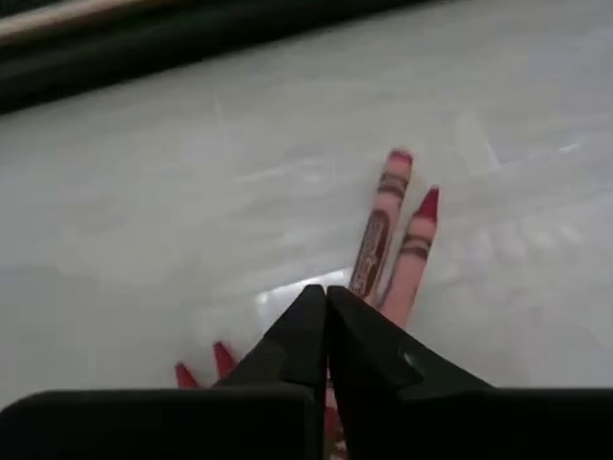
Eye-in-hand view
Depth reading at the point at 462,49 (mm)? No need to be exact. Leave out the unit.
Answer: 178
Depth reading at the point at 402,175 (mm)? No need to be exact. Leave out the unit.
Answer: 156
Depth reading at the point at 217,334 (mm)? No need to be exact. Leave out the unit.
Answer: 148
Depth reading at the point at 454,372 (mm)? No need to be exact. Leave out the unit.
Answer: 64
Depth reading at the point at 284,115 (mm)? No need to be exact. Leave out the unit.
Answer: 170
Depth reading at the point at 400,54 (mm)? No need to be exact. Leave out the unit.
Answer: 178
